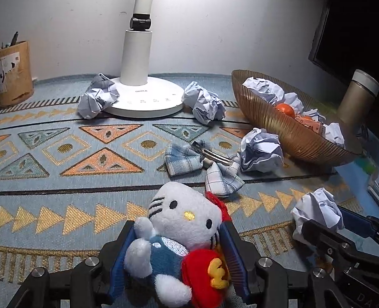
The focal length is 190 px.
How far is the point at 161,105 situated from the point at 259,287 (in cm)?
25.4

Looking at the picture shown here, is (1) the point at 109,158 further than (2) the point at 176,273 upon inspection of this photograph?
Yes

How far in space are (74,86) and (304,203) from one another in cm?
41.6

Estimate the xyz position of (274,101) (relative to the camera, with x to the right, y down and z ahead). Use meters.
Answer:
(0.117, -0.074, 0.240)

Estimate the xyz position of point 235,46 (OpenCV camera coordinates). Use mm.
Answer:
(108, -251, 386)

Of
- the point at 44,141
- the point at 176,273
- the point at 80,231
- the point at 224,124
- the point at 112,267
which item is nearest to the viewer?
the point at 112,267

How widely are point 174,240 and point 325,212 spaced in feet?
0.405

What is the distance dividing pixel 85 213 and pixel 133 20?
0.290m

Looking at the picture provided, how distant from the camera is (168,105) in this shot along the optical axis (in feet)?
0.897

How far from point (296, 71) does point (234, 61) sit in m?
0.209

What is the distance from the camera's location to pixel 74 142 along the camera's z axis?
198 mm

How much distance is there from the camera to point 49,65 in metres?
0.296

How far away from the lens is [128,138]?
221 millimetres

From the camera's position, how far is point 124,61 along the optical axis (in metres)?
0.289

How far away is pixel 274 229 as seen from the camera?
161 millimetres

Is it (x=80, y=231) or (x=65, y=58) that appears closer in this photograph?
(x=80, y=231)

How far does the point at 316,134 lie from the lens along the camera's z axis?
18.2cm

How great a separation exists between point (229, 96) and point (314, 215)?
13.17 inches

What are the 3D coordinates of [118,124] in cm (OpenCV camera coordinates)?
(-9.3, -4.0, 24.1)

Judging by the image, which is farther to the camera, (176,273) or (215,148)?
(215,148)

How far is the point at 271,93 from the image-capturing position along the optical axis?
0.236 metres

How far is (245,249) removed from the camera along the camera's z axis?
3.30 inches

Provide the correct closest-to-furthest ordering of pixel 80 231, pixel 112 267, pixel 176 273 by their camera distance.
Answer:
pixel 112 267
pixel 176 273
pixel 80 231
